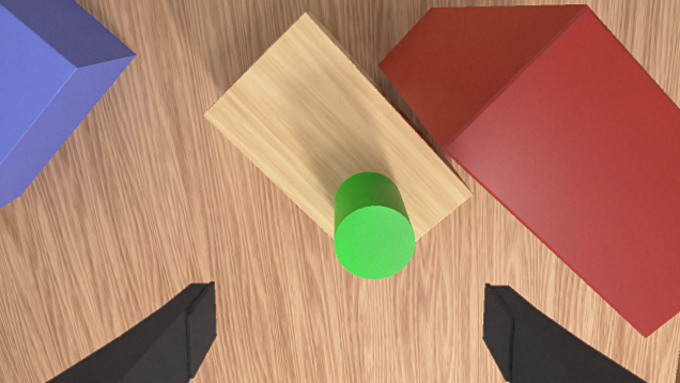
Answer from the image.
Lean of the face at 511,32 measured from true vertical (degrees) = 0
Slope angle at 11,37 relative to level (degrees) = 0
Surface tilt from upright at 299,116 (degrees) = 90
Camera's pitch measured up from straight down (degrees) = 21
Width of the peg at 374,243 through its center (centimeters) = 4.1
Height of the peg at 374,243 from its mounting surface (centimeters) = 5.1
